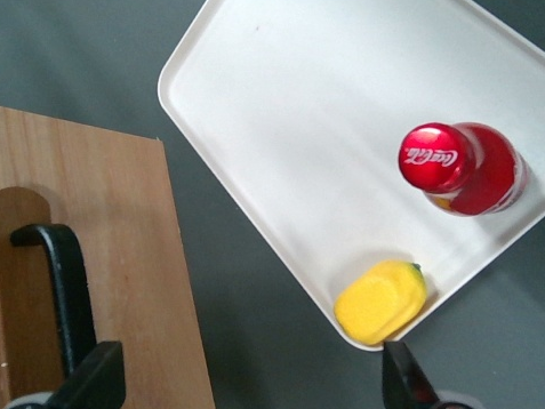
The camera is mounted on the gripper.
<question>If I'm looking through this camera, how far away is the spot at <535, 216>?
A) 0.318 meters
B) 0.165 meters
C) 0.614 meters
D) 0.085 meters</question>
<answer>A</answer>
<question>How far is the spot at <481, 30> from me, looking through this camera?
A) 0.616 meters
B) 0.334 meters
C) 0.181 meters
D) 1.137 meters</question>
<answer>B</answer>
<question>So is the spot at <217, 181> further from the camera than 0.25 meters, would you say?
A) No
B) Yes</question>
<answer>B</answer>
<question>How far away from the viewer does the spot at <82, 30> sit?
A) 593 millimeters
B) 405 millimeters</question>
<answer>A</answer>
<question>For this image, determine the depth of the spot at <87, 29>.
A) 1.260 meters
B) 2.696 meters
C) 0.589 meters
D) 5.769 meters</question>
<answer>C</answer>
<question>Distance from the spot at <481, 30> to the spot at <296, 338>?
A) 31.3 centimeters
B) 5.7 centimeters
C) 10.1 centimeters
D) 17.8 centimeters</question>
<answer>A</answer>
